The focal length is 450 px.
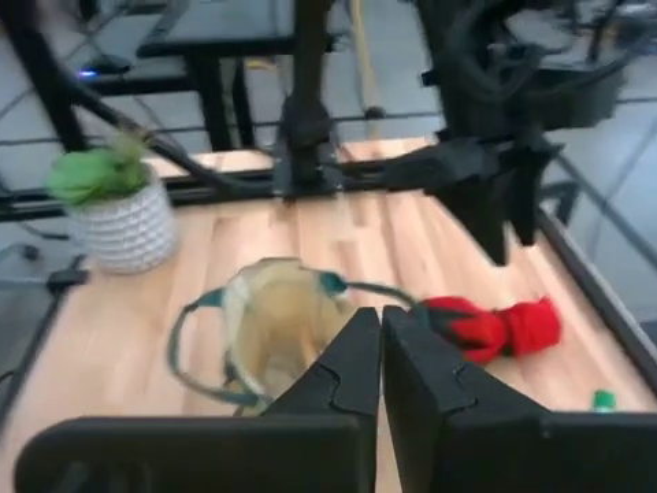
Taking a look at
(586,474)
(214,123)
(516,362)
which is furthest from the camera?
(214,123)

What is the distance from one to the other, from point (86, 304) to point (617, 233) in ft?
7.042

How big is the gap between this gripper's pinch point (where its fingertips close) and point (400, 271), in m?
0.545

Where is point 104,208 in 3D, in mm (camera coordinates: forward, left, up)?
(589, 295, 50)

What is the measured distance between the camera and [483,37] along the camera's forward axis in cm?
27.3

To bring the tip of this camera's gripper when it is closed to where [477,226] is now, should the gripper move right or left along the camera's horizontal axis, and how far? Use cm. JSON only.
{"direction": "right", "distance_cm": 9.1}

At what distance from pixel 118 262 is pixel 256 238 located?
205mm

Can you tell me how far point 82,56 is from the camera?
3.902 ft

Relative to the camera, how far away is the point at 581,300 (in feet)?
1.934

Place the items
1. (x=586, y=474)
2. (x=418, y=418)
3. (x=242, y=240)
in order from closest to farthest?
(x=586, y=474) → (x=418, y=418) → (x=242, y=240)

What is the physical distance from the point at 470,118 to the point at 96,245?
550 mm

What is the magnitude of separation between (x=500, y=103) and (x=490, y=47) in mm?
35

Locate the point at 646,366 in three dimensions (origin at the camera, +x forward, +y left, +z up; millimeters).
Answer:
(498, -368, -139)

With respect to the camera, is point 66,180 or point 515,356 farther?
point 66,180

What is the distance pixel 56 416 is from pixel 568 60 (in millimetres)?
590

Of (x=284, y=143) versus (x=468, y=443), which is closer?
(x=468, y=443)

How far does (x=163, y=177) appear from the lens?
0.835 m

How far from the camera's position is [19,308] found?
172.2 centimetres

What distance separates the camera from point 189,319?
59.7 centimetres

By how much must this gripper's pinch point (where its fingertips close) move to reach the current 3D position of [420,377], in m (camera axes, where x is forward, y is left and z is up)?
(-0.038, -0.002, -0.002)

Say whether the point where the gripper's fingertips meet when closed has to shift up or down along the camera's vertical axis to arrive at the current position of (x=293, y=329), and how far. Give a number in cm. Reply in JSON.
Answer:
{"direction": "down", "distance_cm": 8.1}

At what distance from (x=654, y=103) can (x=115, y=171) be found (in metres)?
3.589

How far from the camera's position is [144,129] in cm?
68.2

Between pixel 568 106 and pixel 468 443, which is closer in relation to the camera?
pixel 468 443

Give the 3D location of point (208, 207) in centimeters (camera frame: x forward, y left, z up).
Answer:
(78.9, 21.1, 6.9)

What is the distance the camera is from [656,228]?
1.989 m

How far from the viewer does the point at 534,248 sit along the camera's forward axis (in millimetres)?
671
